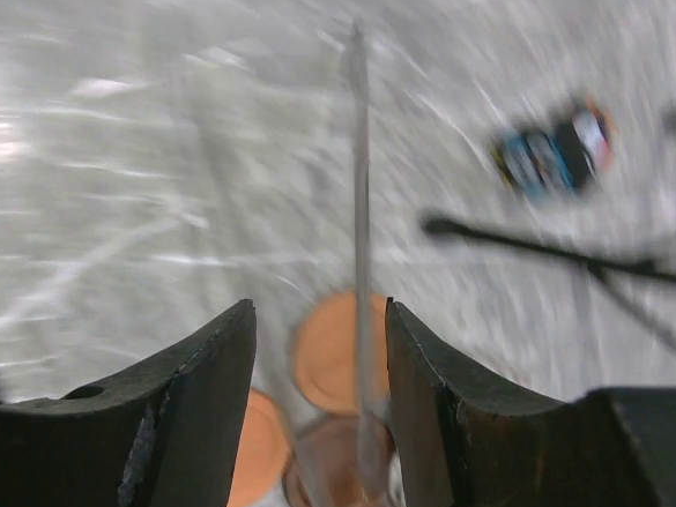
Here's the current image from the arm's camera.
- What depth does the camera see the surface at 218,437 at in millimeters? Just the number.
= 104
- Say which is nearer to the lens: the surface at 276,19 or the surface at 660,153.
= surface at 276,19
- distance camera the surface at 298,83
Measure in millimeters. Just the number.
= 287
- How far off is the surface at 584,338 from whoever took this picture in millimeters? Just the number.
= 423
